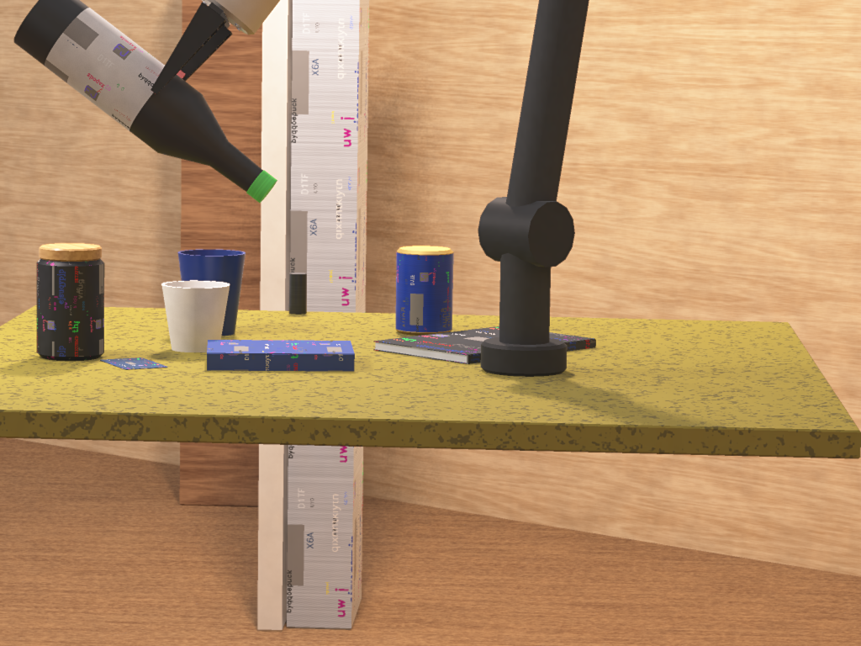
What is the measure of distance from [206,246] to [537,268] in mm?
3180

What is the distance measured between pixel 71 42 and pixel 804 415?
86.6 centimetres

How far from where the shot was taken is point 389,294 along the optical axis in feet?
20.958

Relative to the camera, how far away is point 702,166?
19.126 feet

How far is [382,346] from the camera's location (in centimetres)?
333.2

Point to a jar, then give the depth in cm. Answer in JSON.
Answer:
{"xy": [70, 302], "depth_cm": 318.8}

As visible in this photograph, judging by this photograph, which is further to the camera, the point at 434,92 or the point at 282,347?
the point at 434,92

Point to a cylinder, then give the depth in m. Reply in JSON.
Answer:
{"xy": [298, 293], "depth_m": 3.685}

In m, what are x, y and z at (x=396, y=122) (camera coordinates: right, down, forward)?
(-0.080, -0.471, 6.330)

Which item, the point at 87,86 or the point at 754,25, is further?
the point at 754,25

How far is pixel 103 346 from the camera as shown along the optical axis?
3.232 m

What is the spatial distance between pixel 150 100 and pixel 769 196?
316.0cm

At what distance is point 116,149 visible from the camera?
6.890 metres

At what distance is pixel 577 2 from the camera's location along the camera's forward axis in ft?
10.303

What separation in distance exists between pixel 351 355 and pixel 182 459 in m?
3.216

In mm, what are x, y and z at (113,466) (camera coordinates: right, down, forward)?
(-802, 363, 6828)

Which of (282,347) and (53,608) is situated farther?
(53,608)

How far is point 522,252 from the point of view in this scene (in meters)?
3.124

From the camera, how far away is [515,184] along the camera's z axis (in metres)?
3.143
